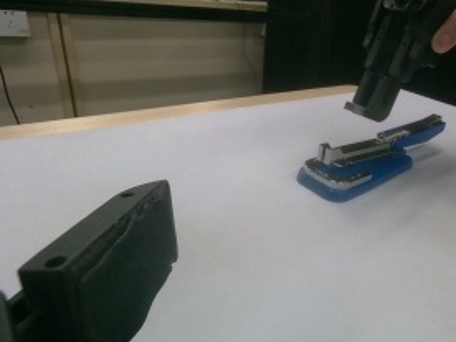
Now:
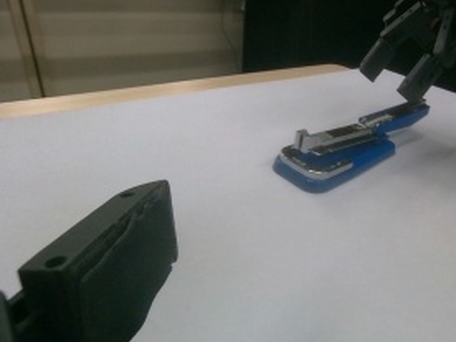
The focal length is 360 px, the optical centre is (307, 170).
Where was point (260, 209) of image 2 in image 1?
[286, 215]
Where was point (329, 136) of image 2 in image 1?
[350, 149]
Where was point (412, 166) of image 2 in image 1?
[429, 178]
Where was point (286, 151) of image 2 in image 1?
[309, 163]
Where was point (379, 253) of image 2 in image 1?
[398, 257]
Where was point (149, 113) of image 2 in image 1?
[182, 129]
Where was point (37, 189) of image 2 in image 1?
[87, 194]
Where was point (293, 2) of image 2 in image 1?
[312, 27]
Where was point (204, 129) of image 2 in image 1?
[232, 144]
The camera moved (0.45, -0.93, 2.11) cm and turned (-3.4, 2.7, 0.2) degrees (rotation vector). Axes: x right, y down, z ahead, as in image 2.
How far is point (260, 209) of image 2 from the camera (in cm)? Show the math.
In image 1: (286, 215)
Lens distortion: small
With the camera's turn undone = (286, 215) rotated by (3.4, -2.7, -0.2) degrees = (269, 194)
Parallax in y = 194 − 209 = -15 px
Pixels from centre = 194 − 170 = 24 px
Depth = (focal length × move down − pixels from centre × move ahead) / parallax = (360 × (-0.93) − 24 × 2.11) / (-15) = (-334.8 − 50.64) / (-15) = -385.44 / (-15) = 25.7 cm
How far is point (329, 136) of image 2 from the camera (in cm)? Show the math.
In image 1: (350, 149)
Lens distortion: small
With the camera's turn undone = (350, 149) rotated by (3.4, -2.7, -0.2) degrees = (333, 127)
Parallax in y = 127 − 136 = -9 px, too small to triangulate
Depth ≈ 31.5 cm
